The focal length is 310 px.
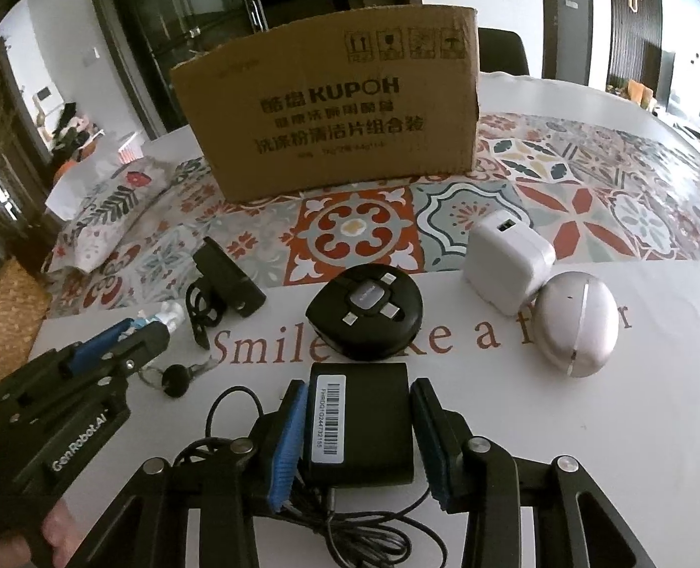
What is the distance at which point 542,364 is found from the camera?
0.442 feet

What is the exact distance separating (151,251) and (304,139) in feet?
0.630

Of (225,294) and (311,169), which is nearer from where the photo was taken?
(225,294)

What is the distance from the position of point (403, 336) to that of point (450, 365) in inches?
1.26

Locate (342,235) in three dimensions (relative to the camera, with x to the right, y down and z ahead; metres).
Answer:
(-0.006, -0.035, 0.221)

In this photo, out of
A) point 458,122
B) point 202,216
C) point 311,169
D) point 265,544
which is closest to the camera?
point 265,544

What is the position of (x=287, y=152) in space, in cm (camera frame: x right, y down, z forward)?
(-5.1, -11.0, 23.4)

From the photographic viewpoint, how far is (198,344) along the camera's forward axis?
181 millimetres

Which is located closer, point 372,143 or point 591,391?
point 591,391

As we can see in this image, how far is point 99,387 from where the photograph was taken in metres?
0.084

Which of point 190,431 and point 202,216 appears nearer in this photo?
point 190,431

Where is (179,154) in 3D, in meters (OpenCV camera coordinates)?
(-0.309, -0.241, 0.461)

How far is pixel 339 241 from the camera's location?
0.217m

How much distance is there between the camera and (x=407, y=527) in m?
0.100

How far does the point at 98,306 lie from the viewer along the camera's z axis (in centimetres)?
24.0

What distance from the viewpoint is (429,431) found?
0.082m

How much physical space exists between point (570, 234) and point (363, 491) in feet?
0.723

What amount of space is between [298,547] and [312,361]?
0.100 m

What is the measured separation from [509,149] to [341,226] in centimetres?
20.8

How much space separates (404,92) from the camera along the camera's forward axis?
190mm

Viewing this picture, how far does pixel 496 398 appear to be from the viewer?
0.130 m

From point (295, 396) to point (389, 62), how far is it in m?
0.211

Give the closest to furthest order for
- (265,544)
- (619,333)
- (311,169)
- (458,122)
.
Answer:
(265,544), (619,333), (458,122), (311,169)
